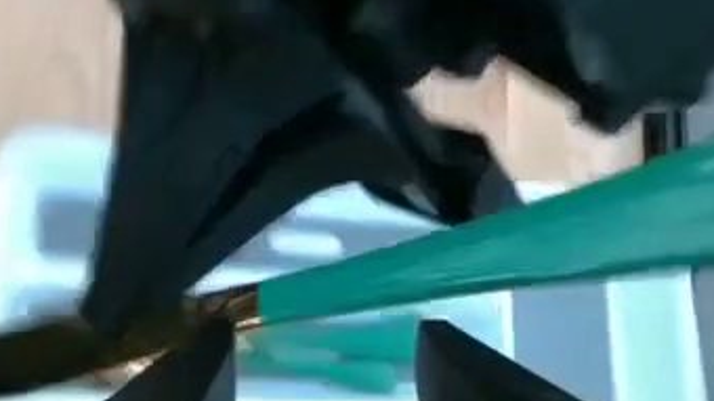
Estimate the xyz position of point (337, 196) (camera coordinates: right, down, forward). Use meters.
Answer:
(-0.013, -0.002, 0.383)

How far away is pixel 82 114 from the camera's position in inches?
13.36

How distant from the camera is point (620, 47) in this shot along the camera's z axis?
0.121 metres

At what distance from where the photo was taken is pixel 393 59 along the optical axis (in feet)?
0.480

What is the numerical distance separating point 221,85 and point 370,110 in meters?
0.033

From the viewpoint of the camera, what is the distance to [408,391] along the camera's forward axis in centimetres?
36.7

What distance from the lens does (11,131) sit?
32.3 cm

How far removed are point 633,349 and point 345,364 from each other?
201 millimetres

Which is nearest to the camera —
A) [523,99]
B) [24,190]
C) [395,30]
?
[395,30]

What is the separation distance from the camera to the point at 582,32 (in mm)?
120

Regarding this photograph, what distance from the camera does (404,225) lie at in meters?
0.398

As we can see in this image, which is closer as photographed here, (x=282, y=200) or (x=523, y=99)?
(x=282, y=200)

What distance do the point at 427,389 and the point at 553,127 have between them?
0.392m

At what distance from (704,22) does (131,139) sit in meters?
0.107

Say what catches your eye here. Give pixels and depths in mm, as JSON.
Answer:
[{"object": "green handle", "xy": [578, 234], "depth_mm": 112}]

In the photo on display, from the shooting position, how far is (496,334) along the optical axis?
0.392m

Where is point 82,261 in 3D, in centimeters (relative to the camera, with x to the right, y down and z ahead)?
(-13.3, 2.9, 31.3)

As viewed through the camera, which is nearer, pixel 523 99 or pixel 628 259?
pixel 628 259
